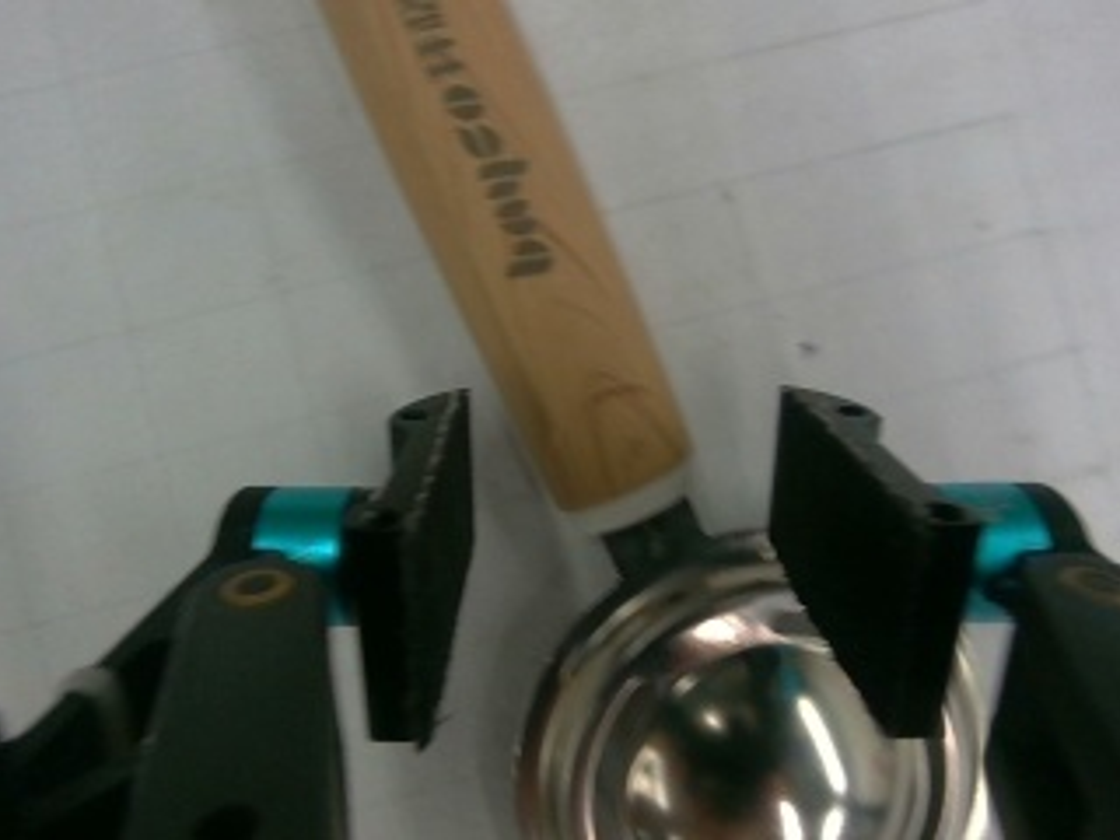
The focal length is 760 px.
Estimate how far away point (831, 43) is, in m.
0.121
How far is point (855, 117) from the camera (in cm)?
12.0
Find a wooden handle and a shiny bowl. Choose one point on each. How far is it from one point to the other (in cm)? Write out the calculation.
Wooden handle: at (467, 124), depth: about 9.4 cm
Shiny bowl: at (701, 736), depth: about 11.0 cm
Offset in the image plane: about 8.9 cm
Depth offset = 11.0 - 9.4 = 1.6 cm
Distance = sqrt(offset in the image plane^2 + depth offset^2) = sqrt(8.9^2 + 1.6^2) = 9.0 cm
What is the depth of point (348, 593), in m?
0.070
